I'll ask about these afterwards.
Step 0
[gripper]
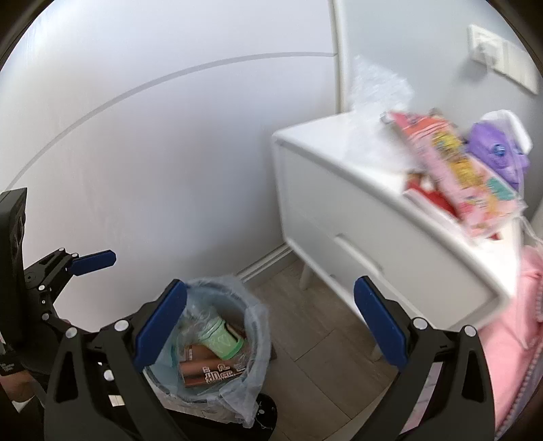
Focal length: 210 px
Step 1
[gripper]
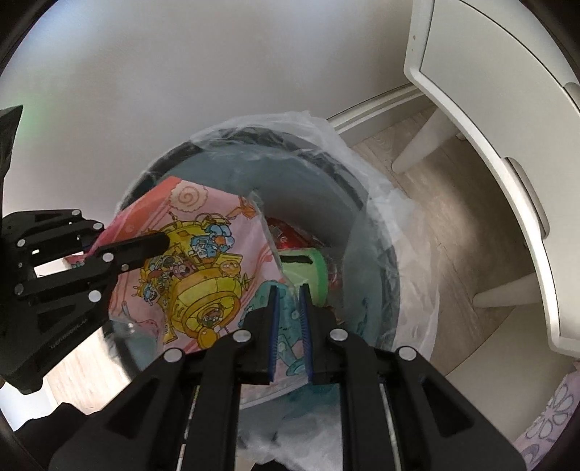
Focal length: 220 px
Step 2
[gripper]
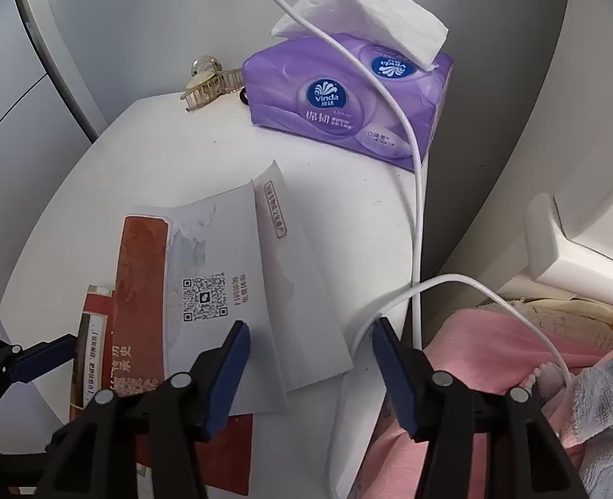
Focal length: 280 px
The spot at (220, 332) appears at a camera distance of 5.5in.
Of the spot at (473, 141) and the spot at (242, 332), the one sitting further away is the spot at (473, 141).
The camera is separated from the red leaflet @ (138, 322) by 5.3in.
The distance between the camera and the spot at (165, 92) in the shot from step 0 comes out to 10.9in.
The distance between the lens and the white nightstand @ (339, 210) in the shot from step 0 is 11.4in.
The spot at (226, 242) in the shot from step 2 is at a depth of 6.5in.
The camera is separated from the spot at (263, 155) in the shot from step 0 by 18.6in.
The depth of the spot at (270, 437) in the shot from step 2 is 4.9in.
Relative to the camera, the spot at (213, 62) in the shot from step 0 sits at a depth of 11.3in.
